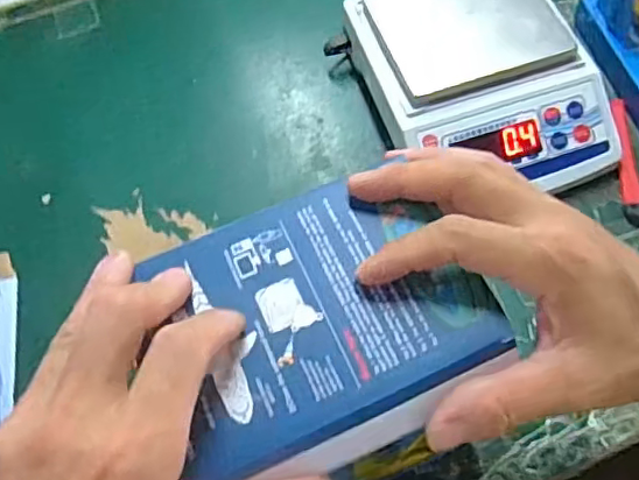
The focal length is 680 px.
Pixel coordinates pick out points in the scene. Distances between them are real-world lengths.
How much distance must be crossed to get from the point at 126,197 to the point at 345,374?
36.2cm

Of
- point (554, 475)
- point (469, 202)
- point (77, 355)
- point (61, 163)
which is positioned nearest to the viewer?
point (77, 355)

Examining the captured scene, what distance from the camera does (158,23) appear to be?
2.231 ft

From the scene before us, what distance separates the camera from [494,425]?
27.7 centimetres

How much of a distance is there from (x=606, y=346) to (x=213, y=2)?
546mm

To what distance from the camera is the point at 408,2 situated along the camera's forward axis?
0.56 meters

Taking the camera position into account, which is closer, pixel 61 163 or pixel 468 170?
pixel 468 170

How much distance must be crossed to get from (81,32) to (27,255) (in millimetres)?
252

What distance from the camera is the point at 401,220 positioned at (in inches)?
12.38

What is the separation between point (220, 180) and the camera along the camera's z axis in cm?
58.9

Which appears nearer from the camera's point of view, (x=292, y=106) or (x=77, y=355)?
(x=77, y=355)

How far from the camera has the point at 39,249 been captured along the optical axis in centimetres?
56.1

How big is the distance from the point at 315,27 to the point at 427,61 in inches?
6.28

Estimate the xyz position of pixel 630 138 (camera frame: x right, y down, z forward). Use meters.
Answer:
(0.269, -0.088, 0.565)

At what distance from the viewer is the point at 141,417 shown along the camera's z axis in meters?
0.24

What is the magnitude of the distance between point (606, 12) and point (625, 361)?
420mm

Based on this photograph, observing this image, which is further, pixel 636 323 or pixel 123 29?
pixel 123 29

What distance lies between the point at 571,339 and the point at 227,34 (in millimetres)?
495

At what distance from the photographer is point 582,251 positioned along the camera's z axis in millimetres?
278

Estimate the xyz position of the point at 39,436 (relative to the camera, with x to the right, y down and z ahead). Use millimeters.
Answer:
(-95, 67, 240)

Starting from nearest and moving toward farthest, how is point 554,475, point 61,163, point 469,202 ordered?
1. point 469,202
2. point 554,475
3. point 61,163

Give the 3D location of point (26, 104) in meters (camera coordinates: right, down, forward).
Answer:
(-0.269, -0.126, 0.643)

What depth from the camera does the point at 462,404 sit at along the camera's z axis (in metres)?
0.28
